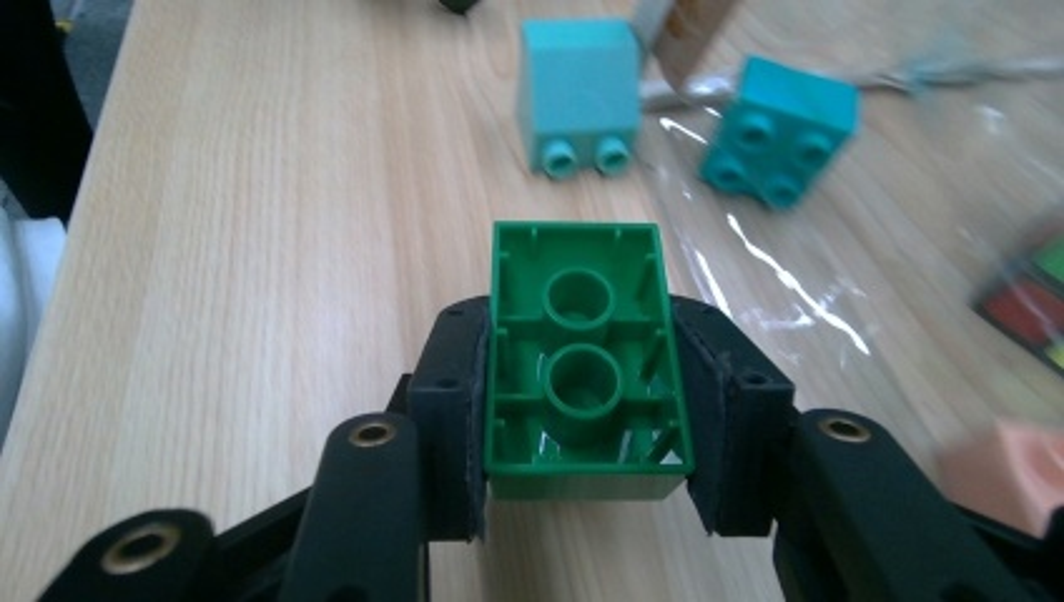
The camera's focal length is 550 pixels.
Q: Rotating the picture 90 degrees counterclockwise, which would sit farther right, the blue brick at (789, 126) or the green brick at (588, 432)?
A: the green brick
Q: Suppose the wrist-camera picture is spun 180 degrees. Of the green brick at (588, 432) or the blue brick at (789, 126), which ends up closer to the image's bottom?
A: the blue brick
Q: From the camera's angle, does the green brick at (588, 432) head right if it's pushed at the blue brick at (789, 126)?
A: yes
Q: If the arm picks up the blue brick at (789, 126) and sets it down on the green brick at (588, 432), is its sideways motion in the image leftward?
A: yes
